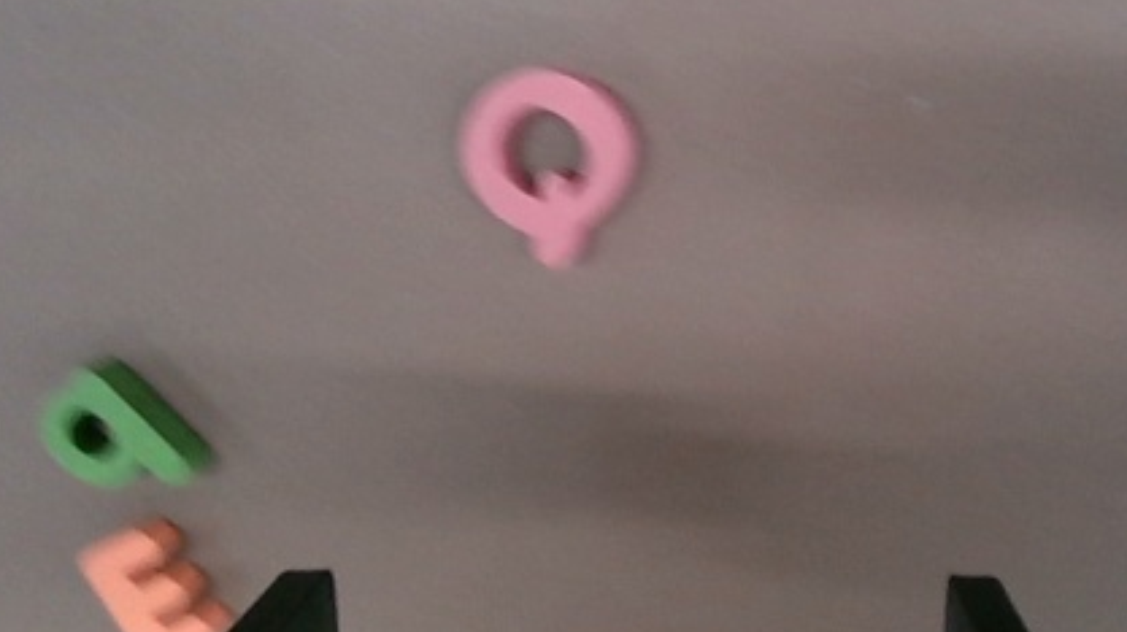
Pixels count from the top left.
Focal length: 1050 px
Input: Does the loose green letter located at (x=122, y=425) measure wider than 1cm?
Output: Yes.
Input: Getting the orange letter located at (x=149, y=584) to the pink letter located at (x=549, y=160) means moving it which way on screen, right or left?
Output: Right.
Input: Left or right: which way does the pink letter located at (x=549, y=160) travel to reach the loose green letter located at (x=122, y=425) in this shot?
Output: Left.
